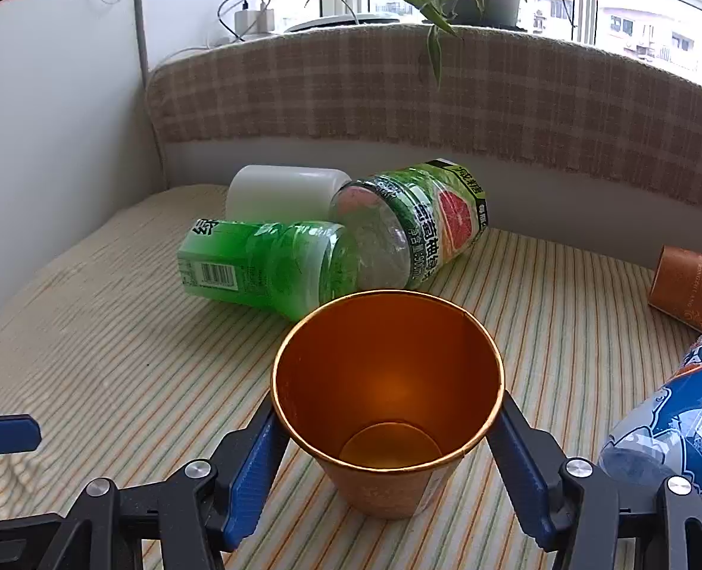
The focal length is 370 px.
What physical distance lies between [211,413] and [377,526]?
0.110 m

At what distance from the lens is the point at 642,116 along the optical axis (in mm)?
232

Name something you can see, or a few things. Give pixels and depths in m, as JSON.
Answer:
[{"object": "upright orange paper cup", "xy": [389, 406], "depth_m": 0.158}, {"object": "striped tablecloth", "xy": [97, 358], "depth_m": 0.227}]

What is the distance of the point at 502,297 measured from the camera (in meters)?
0.253

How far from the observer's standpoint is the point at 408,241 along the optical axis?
0.687 feet

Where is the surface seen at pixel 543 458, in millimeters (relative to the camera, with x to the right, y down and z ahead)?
(45, 41, 72)

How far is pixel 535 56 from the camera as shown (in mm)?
254

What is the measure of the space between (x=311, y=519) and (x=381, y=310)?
0.101 m

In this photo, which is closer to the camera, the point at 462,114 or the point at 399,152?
the point at 462,114

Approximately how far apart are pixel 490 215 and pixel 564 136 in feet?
0.383

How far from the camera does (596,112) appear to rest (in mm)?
255

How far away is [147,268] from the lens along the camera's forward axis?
1.047 ft

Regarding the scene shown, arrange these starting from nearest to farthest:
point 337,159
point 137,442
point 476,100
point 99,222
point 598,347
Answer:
point 137,442, point 598,347, point 476,100, point 337,159, point 99,222

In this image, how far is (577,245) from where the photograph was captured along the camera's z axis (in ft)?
1.091

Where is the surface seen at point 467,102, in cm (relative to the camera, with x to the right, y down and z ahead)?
(10.7, -17.8, 31.0)

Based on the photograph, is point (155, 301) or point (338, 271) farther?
point (155, 301)

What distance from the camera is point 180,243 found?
1.152ft

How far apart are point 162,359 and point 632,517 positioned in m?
0.260
